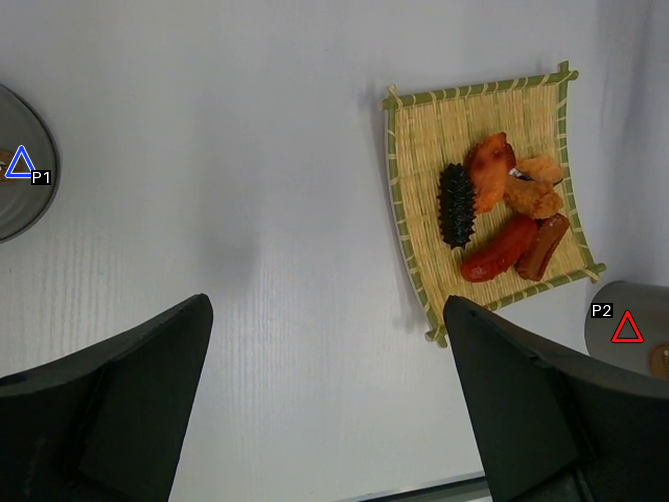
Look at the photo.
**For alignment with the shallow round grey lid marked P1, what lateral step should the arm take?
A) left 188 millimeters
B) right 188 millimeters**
A

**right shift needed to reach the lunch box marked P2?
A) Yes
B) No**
A

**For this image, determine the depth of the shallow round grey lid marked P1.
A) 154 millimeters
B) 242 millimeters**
B

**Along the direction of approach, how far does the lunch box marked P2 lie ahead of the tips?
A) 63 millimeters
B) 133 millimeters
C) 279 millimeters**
B

